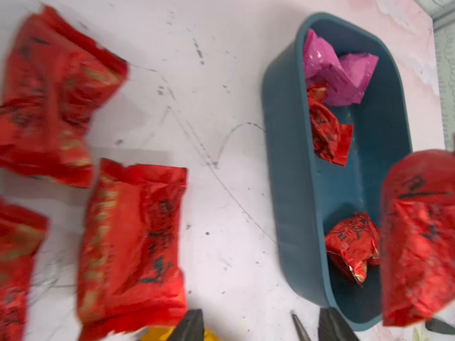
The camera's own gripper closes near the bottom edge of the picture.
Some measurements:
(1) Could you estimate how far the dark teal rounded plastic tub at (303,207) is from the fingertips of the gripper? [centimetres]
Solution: Around 11.8 cm.
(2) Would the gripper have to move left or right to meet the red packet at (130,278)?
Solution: Left.
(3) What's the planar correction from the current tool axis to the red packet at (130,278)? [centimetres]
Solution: 7.0 cm left, 2.1 cm down.
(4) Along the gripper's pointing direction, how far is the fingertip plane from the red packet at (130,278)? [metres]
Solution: Around 0.039 m.
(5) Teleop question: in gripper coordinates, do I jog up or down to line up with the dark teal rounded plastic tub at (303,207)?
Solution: Down.
